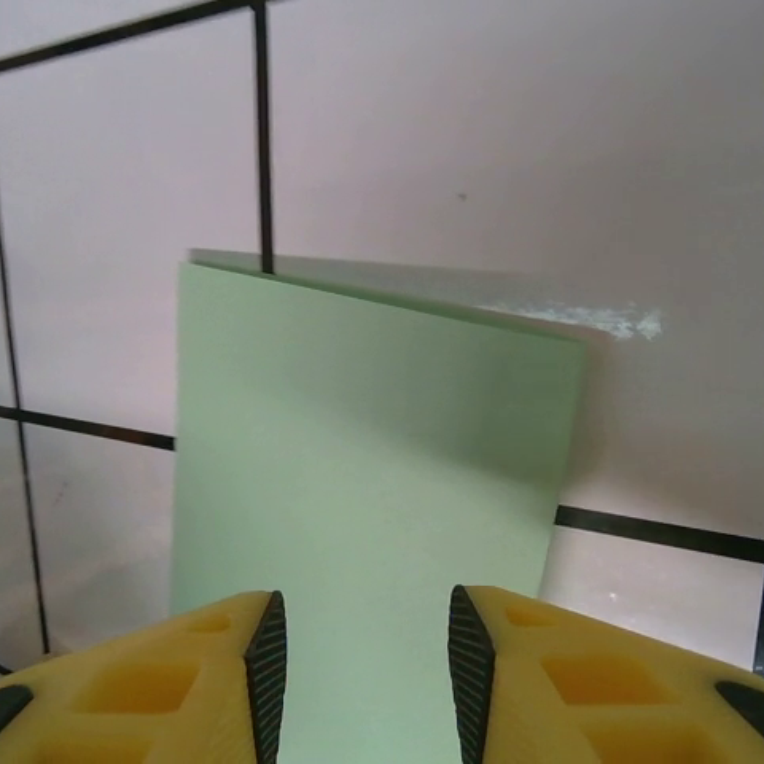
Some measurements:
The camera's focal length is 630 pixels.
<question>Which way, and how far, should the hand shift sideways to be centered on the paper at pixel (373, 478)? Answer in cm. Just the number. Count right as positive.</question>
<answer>0.2</answer>
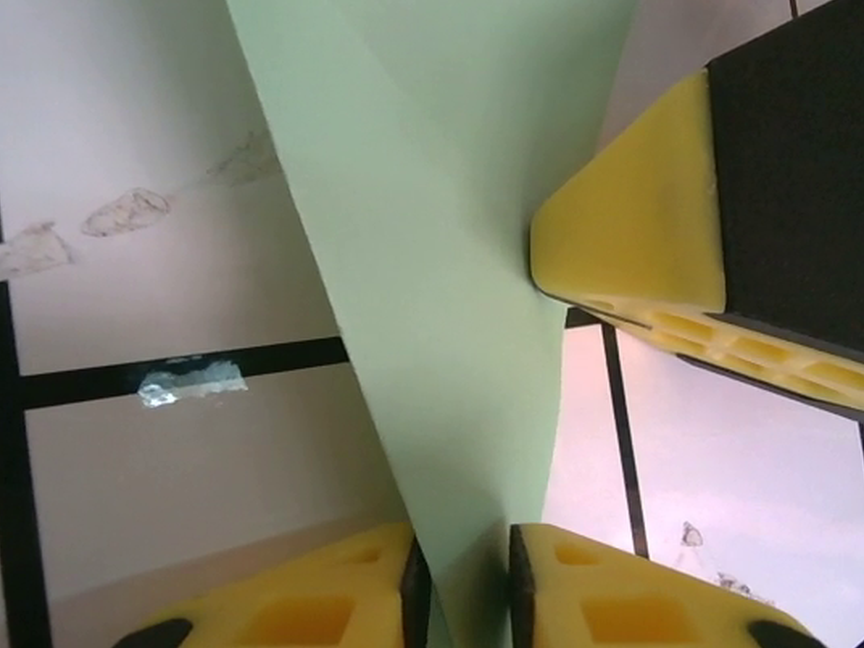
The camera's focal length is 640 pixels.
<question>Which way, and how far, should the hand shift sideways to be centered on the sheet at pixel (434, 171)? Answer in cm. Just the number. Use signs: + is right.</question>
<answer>-0.6</answer>
